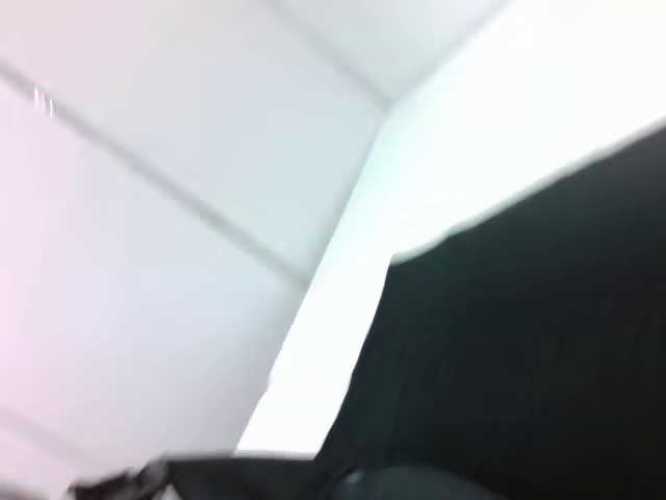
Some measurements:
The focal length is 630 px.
I want to know how far point <459, 105> is from the camera. [centimetres] Approximately 95.2 centimetres
what is distance of point <325, 229> to the camera
[centimetres] Approximately 115.1 centimetres
What is the depth value of point <240, 85> in centimetres? Approximately 111.3 centimetres
distance camera point <247, 130>
[centimetres] Approximately 110.3 centimetres
Say how far point <325, 229> is from point <247, 130>. [centimetres] Approximately 22.3 centimetres
